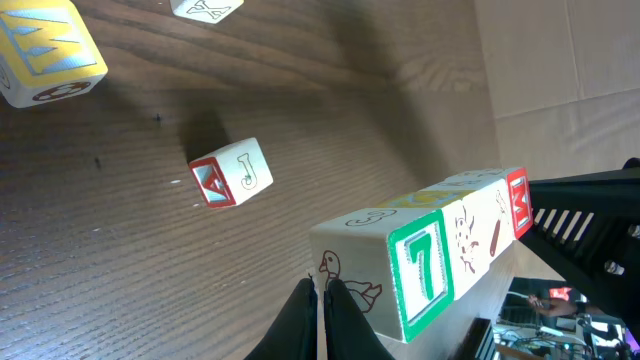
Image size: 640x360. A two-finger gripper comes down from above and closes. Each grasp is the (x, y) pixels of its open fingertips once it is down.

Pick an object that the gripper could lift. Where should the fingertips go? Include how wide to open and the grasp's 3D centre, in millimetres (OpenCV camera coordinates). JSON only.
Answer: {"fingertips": [[208, 225], [236, 130]], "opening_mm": 62, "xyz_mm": [-60, -3, 197]}

